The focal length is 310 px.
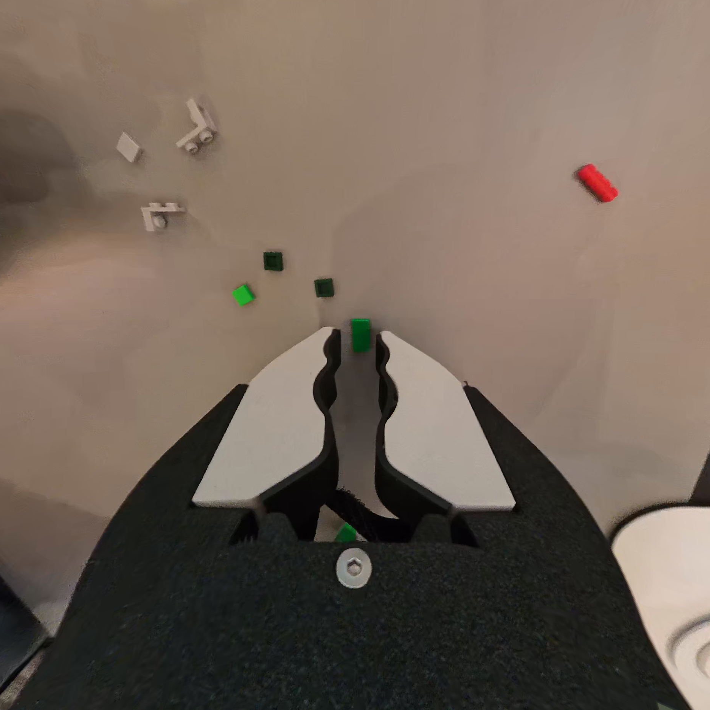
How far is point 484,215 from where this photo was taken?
12.1 cm

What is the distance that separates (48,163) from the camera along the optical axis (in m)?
0.142

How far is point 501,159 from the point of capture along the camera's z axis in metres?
0.113

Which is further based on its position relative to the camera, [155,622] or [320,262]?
[320,262]

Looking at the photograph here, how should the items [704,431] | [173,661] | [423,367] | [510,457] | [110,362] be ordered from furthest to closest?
[110,362] → [704,431] → [423,367] → [510,457] → [173,661]

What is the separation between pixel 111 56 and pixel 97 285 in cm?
10.0

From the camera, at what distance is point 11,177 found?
0.148m

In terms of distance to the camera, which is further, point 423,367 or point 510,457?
point 423,367

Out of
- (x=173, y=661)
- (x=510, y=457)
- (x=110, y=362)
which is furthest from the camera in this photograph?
(x=110, y=362)

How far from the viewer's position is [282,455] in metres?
0.072

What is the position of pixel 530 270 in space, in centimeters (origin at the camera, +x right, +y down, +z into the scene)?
(7.3, -3.5, 12.6)

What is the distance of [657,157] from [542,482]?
0.398 ft

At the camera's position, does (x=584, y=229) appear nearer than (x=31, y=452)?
Yes

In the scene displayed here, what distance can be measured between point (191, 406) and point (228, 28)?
0.176 meters

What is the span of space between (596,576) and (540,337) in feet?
0.342

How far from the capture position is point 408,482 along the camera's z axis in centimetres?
6.7

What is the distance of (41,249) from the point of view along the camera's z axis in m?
0.161

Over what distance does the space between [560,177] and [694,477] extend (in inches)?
6.26

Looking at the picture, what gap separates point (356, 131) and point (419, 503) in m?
0.129

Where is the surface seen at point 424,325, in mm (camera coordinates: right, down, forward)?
(32, -14, 143)

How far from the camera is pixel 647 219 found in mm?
112

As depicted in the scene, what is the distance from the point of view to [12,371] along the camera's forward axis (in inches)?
7.89

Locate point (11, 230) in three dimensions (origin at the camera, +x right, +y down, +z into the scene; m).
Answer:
(-0.177, -0.064, 0.159)
